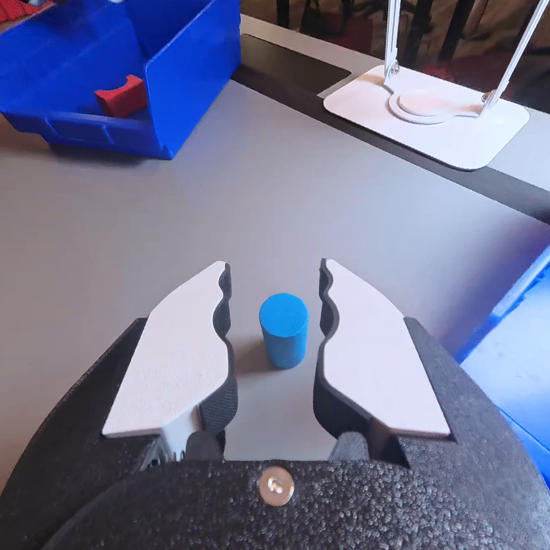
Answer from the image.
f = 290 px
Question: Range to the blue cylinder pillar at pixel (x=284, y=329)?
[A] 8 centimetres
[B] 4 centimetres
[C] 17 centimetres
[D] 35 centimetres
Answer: C

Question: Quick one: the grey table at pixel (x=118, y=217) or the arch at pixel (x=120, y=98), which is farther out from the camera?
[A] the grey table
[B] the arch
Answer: B

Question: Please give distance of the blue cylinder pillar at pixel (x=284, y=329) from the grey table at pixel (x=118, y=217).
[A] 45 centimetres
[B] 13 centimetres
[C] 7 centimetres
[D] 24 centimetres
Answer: D

